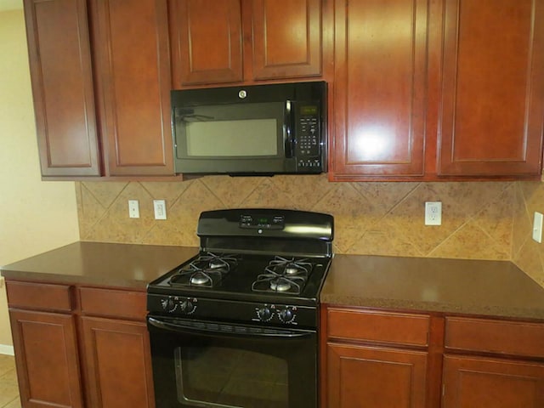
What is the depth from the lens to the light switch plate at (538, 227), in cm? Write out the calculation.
Opposite edges: (539, 212), (536, 242)
True span across the view: about 12.6 cm
Span in pixels = sqrt((539 - 536)^2 + (242 - 212)^2) = 30 px
Focal length: about 370 px
Distance = focal length * true span / span in pixels = 370 * 12.6 / 30 = 155.4 cm
